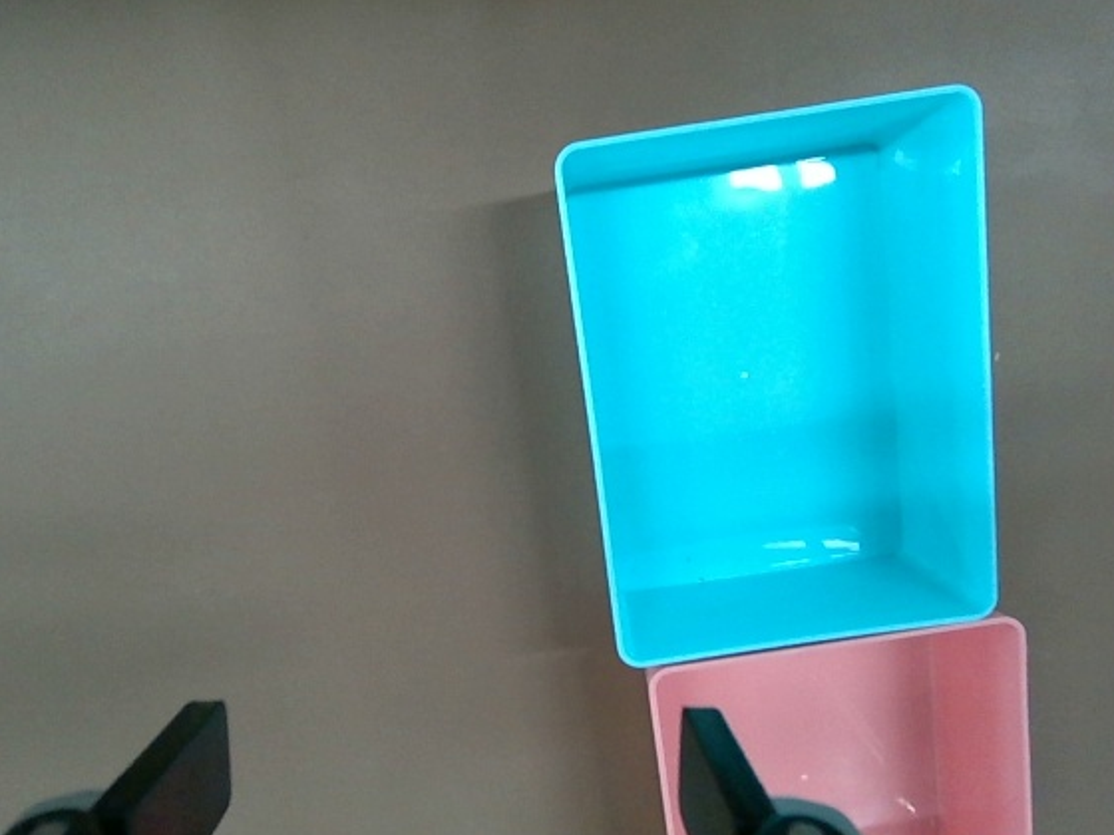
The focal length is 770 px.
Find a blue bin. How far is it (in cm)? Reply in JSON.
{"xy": [778, 283], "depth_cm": 54.4}
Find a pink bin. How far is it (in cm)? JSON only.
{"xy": [898, 730], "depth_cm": 59.6}
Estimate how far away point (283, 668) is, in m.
0.59
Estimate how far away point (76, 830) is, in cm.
10.8
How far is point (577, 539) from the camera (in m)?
0.57
